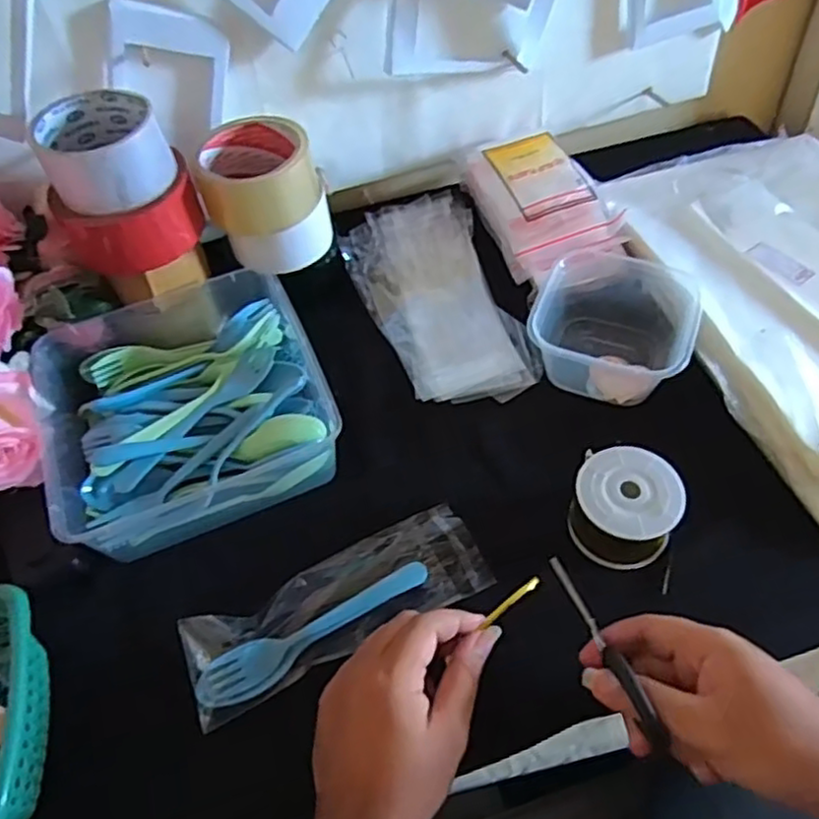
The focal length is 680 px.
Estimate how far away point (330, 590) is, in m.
0.436
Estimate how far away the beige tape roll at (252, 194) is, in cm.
54.9
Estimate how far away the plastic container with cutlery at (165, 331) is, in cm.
53.4
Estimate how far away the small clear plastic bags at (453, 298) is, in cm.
60.4
